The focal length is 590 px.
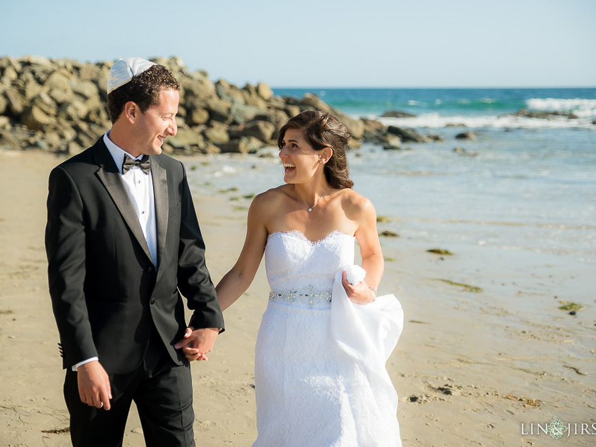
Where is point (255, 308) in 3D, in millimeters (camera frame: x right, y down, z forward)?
(-427, 864, 5991)

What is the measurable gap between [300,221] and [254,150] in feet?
61.7

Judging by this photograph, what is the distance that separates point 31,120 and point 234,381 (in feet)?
66.5

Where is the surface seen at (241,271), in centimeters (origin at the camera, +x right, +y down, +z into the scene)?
(-30, 25, 313)

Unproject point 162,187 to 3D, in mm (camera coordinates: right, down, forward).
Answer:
(-579, -155, 2514)

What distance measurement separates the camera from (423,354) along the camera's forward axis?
513cm

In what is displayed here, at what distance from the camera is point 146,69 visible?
2388mm

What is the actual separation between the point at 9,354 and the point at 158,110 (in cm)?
315

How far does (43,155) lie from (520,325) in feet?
49.7

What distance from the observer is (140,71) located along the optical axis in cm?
237

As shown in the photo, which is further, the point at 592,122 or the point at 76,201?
the point at 592,122

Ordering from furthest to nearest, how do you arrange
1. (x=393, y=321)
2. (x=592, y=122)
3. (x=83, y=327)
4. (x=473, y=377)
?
(x=592, y=122) → (x=473, y=377) → (x=393, y=321) → (x=83, y=327)

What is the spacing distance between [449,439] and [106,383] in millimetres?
2444

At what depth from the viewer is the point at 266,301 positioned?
242 inches

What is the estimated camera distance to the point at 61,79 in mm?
26452

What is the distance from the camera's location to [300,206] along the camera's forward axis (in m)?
3.13

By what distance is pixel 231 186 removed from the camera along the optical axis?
46.6ft

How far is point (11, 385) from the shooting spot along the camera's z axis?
416cm

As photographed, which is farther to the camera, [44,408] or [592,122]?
[592,122]

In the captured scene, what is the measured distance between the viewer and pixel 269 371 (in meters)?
2.87

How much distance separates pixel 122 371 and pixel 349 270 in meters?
1.14

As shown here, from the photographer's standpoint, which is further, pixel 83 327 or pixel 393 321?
pixel 393 321

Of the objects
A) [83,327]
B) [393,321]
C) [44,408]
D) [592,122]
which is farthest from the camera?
[592,122]
